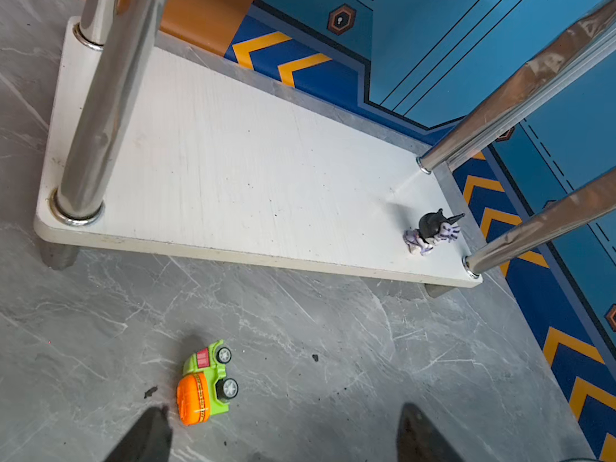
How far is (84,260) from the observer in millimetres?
280

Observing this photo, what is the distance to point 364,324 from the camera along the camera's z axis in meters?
0.438

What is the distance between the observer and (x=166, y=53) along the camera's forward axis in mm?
346

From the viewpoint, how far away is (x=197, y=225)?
27.9cm

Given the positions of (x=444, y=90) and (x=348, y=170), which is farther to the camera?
(x=444, y=90)

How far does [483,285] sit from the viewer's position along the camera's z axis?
664 millimetres

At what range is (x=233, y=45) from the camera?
547 millimetres

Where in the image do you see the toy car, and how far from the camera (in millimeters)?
[206, 387], 269 millimeters

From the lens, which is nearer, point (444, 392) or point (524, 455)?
point (444, 392)

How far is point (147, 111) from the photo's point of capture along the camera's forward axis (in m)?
0.301

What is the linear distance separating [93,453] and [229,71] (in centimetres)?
43.6

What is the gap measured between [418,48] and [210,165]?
0.492m

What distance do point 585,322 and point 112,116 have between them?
2.652 ft

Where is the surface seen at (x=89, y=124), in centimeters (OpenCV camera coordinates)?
(-10.5, -4.8, 17.2)

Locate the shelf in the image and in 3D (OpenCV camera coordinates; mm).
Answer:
[223,158], at (-76, -61, 330)

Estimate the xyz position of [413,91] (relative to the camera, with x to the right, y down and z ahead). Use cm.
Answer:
(19.9, -25.3, 73.4)

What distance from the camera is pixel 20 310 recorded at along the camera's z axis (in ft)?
0.790

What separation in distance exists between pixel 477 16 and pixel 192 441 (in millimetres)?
689
